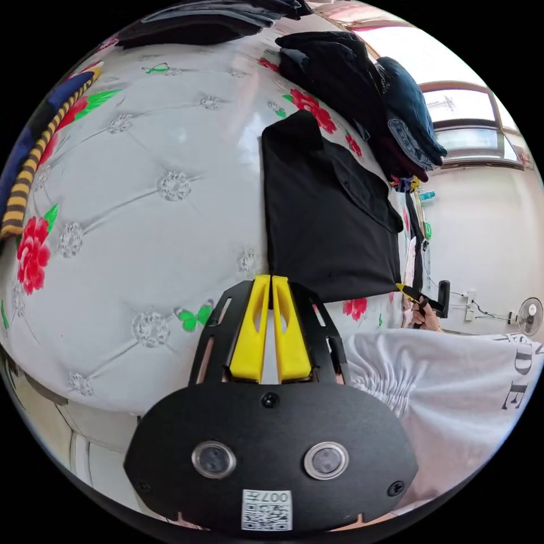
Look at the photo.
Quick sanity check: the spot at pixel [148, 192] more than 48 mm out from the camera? Yes
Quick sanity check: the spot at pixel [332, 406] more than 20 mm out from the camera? Yes
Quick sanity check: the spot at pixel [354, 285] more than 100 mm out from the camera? Yes
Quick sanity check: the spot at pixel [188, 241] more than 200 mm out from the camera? No
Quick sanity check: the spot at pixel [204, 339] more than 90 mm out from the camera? No
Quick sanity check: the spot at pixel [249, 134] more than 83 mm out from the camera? Yes
